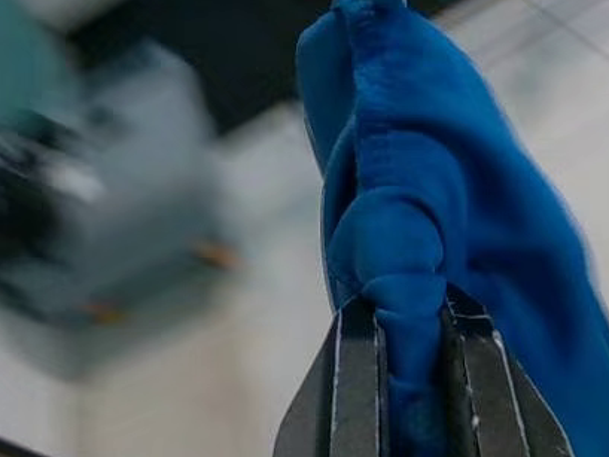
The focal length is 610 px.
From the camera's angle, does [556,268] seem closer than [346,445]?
No

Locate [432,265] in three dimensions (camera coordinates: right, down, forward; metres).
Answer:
(0.020, 0.006, 0.095)

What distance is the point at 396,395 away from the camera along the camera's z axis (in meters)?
0.083

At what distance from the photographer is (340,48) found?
0.131 metres

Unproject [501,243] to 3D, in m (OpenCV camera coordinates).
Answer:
(0.040, 0.003, 0.120)

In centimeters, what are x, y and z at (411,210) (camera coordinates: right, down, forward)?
(1.8, -0.3, 10.1)

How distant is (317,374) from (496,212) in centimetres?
5.8

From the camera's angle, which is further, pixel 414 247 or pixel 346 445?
pixel 414 247

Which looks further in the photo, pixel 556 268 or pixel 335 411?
pixel 556 268

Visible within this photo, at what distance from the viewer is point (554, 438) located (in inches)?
2.74

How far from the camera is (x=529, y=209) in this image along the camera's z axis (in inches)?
4.66

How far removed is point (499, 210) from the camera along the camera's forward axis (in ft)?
0.390

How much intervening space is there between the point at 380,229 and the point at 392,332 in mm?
19

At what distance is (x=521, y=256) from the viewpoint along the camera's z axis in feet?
0.395

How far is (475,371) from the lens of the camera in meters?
0.077

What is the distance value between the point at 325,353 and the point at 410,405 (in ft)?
0.045

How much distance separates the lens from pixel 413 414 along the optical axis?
0.266 ft

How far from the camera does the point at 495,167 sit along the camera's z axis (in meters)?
0.117

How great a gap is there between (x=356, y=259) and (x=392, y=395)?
0.025 meters
